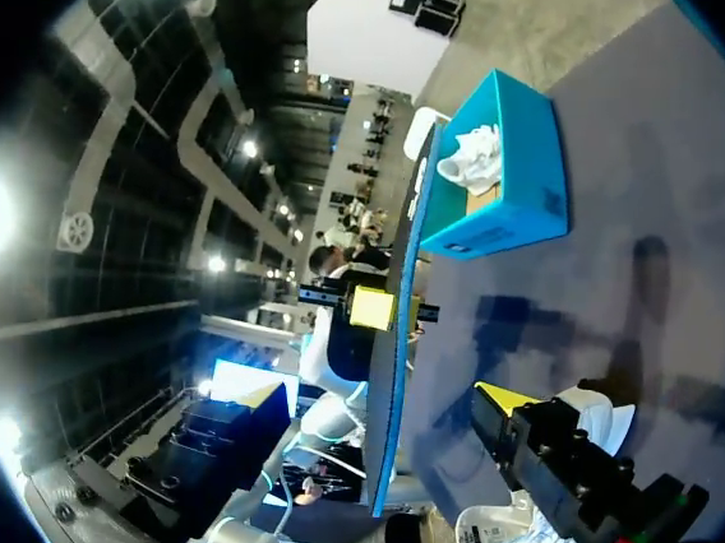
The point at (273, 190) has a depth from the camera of 7300 millimetres.
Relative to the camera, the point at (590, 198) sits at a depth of 280 millimetres.
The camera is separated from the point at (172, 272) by 4910 millimetres.
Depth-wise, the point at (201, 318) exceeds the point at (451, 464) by 5533 millimetres.
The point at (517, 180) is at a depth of 312 millimetres.
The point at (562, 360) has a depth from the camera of 290 millimetres.
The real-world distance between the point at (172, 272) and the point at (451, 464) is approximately 6285 millimetres.
